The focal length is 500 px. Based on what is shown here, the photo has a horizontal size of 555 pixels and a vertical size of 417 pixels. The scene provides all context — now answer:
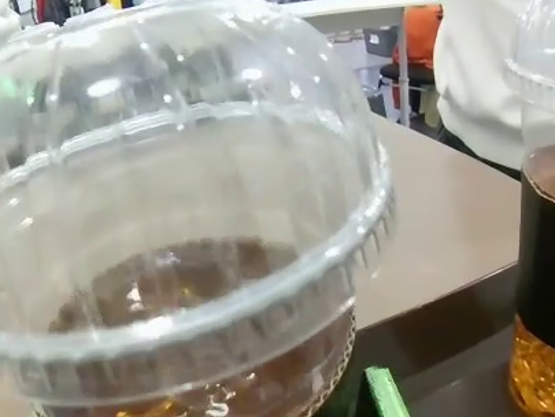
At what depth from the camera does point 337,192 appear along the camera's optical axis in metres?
0.08

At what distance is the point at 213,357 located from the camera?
0.07m

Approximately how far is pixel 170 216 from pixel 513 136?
0.50m

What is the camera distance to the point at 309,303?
74 mm

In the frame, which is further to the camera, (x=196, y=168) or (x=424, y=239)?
(x=424, y=239)

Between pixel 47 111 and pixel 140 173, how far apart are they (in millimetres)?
19

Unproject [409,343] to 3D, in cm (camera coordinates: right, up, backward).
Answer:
(6.5, -6.5, -23.1)

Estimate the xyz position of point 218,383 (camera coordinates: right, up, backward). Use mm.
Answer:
(-9, -28, -75)

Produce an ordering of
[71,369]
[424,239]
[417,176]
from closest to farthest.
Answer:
[71,369] < [424,239] < [417,176]

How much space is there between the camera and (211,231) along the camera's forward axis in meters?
0.07

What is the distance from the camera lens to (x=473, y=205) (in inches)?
14.90

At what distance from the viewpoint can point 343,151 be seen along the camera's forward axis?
8.2 centimetres

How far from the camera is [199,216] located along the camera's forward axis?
0.07 metres

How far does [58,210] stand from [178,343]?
29mm

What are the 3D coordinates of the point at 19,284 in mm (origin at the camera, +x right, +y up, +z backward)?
(-40, -12, -70)

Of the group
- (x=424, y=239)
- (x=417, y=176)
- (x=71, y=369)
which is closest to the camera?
(x=71, y=369)

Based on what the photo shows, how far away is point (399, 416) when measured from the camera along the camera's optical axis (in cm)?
10.7

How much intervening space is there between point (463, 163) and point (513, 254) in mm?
153

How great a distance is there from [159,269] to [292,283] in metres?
0.02

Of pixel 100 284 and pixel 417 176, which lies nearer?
pixel 100 284

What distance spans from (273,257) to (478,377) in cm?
19.4

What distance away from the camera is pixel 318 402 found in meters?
0.08

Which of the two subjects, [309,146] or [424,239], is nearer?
[309,146]
